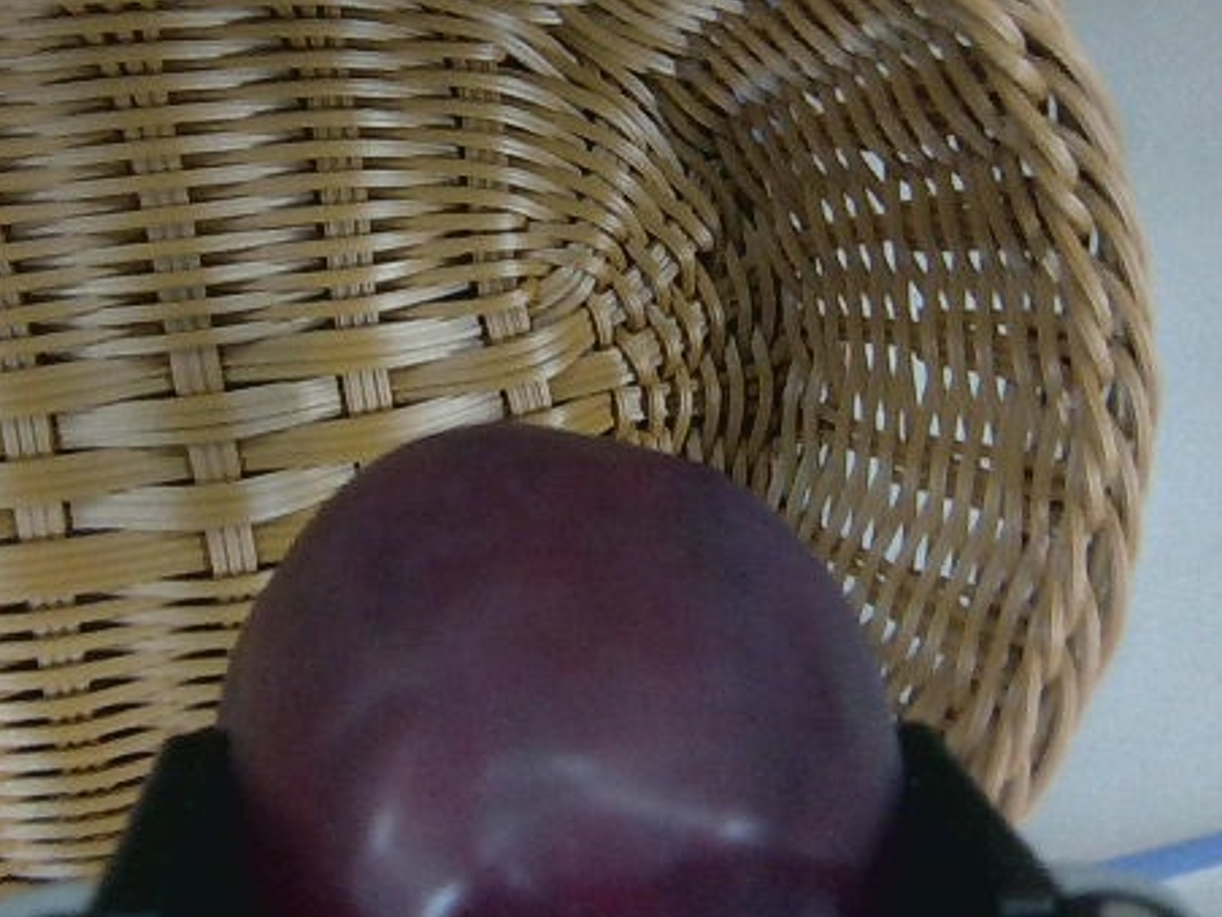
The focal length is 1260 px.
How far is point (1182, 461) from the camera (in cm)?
30.7
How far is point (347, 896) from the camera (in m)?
0.126
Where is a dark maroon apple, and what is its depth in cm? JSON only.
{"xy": [555, 712], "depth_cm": 12.8}
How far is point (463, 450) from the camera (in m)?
0.154
